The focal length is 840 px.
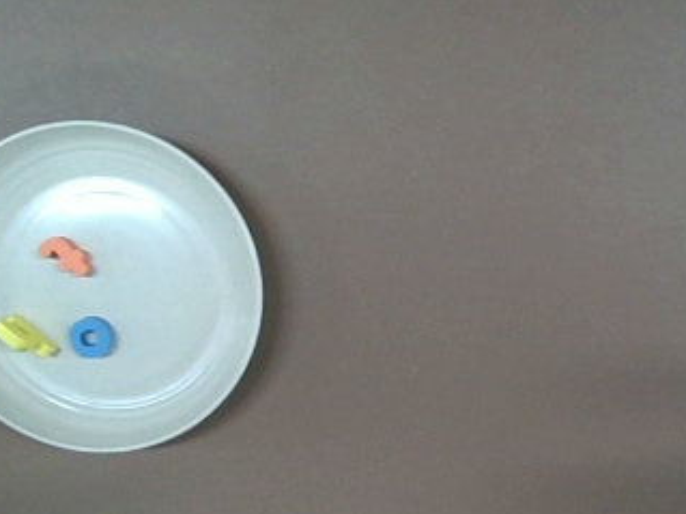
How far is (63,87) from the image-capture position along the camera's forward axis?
1.760ft

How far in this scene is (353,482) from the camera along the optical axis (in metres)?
0.54

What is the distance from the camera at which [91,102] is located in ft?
1.76

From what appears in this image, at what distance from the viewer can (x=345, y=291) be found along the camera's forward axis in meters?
0.53

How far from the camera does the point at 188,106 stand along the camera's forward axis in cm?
53.1

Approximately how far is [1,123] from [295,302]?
205 millimetres

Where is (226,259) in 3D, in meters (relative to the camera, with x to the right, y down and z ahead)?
(-0.069, 0.002, 0.522)

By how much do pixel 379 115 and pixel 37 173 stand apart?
206 millimetres

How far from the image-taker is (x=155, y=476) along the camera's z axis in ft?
1.80

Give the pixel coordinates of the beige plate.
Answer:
(205, 383)

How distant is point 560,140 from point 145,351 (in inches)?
11.43

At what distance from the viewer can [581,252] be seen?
0.52 meters

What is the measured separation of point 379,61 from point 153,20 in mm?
135

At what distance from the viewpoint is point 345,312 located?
53.1 cm

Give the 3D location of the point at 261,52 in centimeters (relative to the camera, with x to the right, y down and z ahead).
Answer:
(-4.7, -12.1, 52.5)
